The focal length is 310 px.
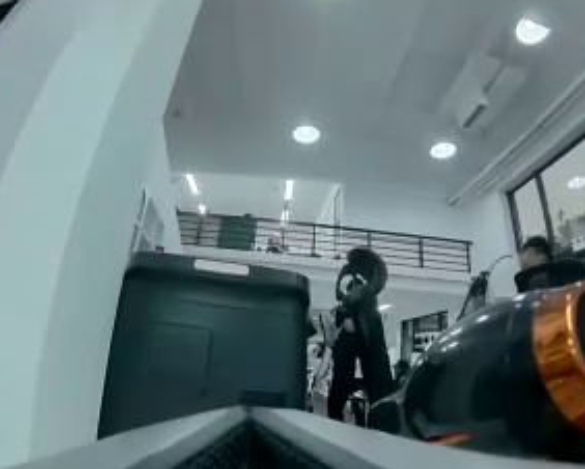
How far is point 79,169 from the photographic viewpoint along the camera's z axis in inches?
18.88

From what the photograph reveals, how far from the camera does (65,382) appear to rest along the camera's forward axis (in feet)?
1.411

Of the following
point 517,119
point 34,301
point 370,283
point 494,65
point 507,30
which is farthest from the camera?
point 517,119

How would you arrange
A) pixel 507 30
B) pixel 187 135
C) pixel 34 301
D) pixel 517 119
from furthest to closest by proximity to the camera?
pixel 187 135, pixel 517 119, pixel 507 30, pixel 34 301

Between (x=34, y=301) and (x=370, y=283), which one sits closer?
(x=34, y=301)

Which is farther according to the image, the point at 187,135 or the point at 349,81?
the point at 187,135

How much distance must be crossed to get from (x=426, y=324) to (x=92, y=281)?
7755mm

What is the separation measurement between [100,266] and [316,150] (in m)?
6.208

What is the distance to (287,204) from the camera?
6.750 metres

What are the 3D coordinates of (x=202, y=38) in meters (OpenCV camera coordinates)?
(-1.393, -3.244, 4.527)

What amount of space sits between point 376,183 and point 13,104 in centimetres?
685.6

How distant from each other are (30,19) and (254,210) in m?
5.623

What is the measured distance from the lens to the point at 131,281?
0.742 meters

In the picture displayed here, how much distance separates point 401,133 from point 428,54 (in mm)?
1649

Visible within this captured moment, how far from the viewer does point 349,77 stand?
507.4 cm

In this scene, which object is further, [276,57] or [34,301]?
[276,57]

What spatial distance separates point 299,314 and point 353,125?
564.5 centimetres

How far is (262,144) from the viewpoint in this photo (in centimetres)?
640.7

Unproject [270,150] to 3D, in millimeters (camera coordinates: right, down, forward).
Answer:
(-442, -1795, 6538)

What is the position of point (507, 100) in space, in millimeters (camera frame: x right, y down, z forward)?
(3685, -2270, 4703)

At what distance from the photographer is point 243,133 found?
244.73 inches

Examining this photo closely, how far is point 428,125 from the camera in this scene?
5639mm

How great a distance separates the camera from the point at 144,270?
0.739 metres
